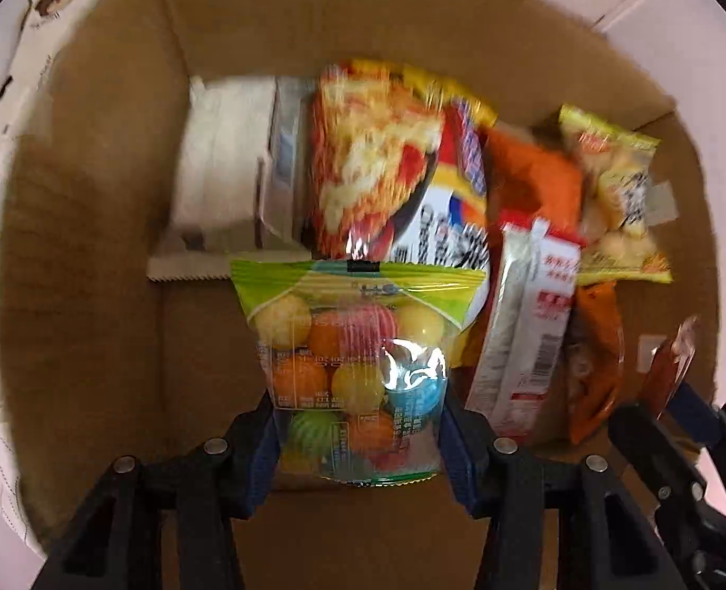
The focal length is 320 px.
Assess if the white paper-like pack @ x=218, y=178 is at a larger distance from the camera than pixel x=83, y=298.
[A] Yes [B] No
[A]
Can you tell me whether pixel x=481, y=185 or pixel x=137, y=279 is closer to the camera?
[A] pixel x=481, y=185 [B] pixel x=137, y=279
[B]
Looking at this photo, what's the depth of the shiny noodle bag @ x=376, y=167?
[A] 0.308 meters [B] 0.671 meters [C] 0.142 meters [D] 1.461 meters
[C]
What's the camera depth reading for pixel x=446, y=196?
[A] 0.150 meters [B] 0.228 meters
[A]
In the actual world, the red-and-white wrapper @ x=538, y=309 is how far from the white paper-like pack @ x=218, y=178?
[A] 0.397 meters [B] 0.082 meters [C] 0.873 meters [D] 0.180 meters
[D]
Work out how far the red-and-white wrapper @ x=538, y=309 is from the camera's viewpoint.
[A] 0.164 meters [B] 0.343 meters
[A]
